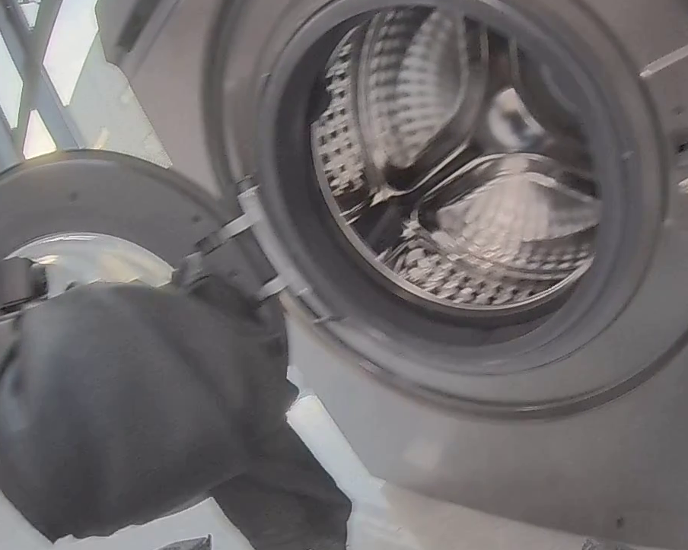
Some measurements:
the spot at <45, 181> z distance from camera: 36 cm
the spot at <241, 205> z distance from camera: 44 cm
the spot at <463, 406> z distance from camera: 39 cm
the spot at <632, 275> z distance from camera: 22 cm
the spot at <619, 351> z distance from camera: 25 cm
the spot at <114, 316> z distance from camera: 16 cm
